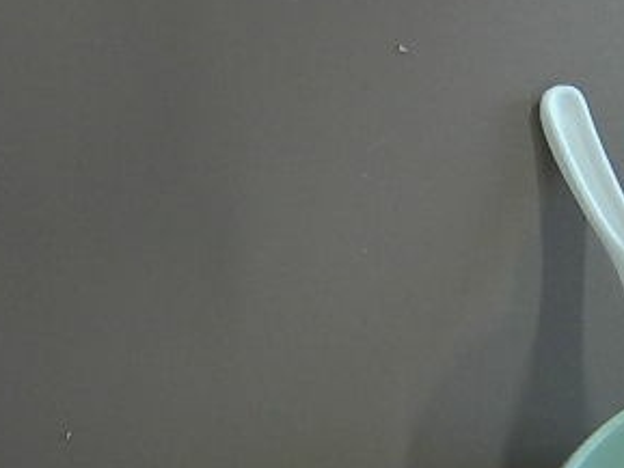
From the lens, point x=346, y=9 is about 37 cm away.
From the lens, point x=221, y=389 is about 34 cm away.
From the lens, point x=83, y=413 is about 34 cm away.
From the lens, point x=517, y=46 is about 37 cm away.
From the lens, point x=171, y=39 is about 37 cm away.
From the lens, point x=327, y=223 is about 35 cm away.
